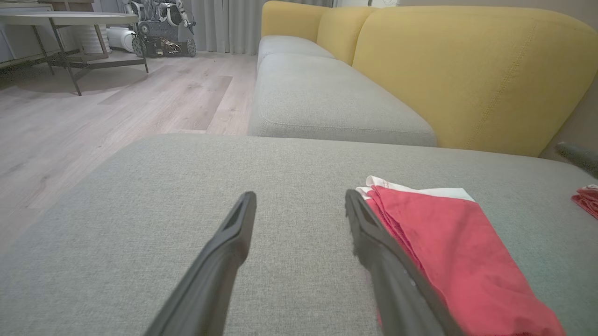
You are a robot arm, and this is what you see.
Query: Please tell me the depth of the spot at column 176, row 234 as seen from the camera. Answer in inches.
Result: 9.3 in
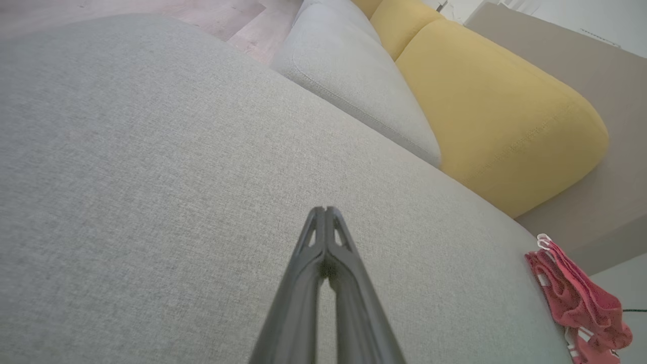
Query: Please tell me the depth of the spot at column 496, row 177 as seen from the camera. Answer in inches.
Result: 27.8 in
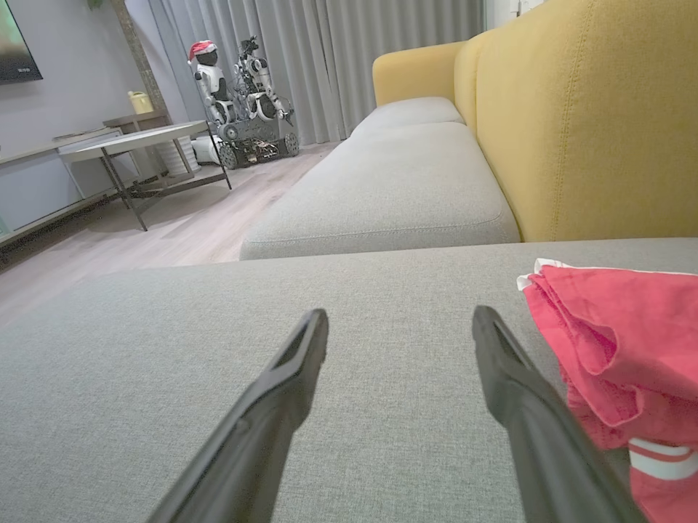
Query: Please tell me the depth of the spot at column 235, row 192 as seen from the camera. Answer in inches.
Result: 103.2 in
